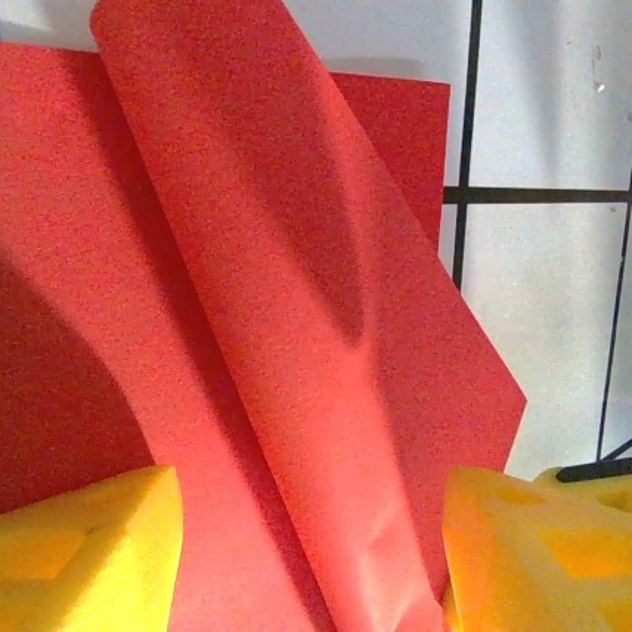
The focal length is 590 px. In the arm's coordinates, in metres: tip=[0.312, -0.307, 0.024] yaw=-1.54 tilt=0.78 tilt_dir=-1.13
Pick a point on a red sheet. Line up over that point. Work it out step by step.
Red sheet: at (68, 344)
Going straight down, the gripper lands at: (289, 482)
Gap right in the image ≈ -0.030 m
Gap up in the image ≈ 0.027 m
Image right, in the arm's axes = (cos(yaw), sin(yaw)) = (cos(-1.54), sin(-1.54)) = (0.031, -1.000)
Image up, in the arm's axes = (-sin(yaw), cos(yaw)) = (1.000, 0.031)
Move = gap right × image right + gap up × image up = -0.030 × (0.031, -1.000) + 0.027 × (1.000, 0.031) = (0.026, 0.031) m
Target = tip + move = (0.312, -0.307) + (0.026, 0.031) = (0.338, -0.276) m
Length of the move = √(0.026² + 0.031²) = 0.040 m
Already lined up (within 0.02 m)? 0.040 ≥ 0.02, so no
